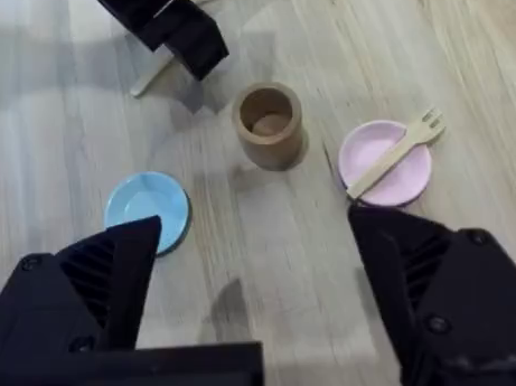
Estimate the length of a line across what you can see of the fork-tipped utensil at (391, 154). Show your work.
Real size ≈ 11.0 cm
Opposite edges: (347, 190), (442, 116)
Size in the image = √((442 - 347)² + (190 - 116)²) = 120 px
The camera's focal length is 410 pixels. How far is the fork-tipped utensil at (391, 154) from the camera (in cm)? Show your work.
Depth = focal length · real size / size in the image = 410 · 11.0 / 120 = 37.6 cm
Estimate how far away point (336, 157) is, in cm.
37.9
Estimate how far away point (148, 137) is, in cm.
40.9
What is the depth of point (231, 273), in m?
0.359
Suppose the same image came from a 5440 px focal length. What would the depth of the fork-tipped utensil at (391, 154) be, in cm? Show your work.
Depth = focal length · real size / size in the image = 5440 · 11.0 / 120 = 498.7 cm
